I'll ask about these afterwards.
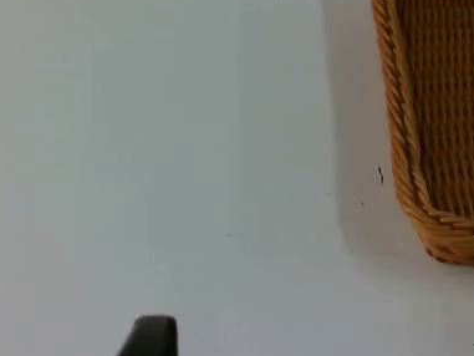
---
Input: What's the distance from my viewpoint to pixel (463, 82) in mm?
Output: roughly 543 mm
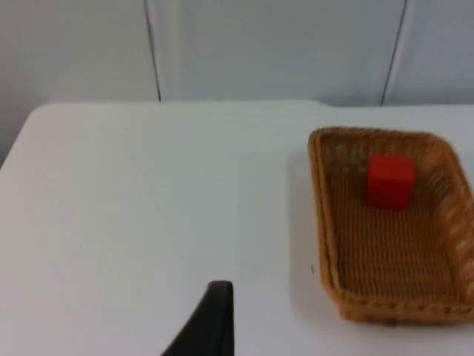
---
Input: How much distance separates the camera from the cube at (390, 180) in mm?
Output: roughly 559 mm
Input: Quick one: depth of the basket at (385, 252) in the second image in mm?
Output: roughly 537 mm
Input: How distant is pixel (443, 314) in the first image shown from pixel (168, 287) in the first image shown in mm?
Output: roughly 159 mm
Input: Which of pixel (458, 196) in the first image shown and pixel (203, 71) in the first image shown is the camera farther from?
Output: pixel (203, 71) in the first image shown
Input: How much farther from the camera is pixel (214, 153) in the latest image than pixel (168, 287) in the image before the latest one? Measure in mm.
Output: 248 mm
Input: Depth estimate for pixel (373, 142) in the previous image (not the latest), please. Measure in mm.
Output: roughly 526 mm
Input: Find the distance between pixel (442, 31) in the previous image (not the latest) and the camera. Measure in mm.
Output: roughly 576 mm
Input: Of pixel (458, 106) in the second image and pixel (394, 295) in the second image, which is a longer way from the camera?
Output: pixel (458, 106) in the second image
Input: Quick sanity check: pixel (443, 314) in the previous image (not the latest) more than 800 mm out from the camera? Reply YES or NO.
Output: NO
